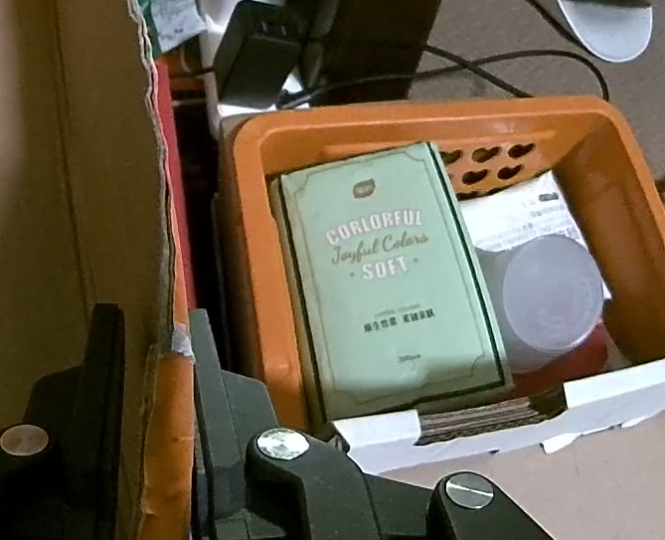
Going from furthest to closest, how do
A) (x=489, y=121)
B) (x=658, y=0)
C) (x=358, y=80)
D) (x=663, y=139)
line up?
(x=658, y=0) > (x=663, y=139) > (x=358, y=80) > (x=489, y=121)

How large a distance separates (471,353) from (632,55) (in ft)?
1.591

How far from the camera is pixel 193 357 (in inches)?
3.33

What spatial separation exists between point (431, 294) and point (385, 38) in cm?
22.1

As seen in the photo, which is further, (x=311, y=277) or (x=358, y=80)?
(x=358, y=80)

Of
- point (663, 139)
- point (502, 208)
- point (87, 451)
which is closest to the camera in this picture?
point (87, 451)

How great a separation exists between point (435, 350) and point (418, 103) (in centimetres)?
13.1

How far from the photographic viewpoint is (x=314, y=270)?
265mm

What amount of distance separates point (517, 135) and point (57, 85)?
250mm

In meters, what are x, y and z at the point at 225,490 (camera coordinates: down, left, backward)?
(0.030, 0.013, -0.078)

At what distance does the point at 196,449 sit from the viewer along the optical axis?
0.267 feet

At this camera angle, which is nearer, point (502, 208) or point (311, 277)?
point (311, 277)

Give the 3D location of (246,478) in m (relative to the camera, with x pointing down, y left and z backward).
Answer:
(0.029, 0.010, -0.082)

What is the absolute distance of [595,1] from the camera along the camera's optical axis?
568mm

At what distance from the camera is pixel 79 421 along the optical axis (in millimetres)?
83

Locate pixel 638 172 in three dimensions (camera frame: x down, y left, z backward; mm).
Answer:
(-46, -182, -323)

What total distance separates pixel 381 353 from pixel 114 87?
163 millimetres

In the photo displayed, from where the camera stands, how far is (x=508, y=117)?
32.2 centimetres

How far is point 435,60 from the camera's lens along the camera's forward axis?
1.595ft

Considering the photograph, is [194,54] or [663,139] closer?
[194,54]

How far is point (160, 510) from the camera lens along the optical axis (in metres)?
0.071

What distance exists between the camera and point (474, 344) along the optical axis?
0.827 ft
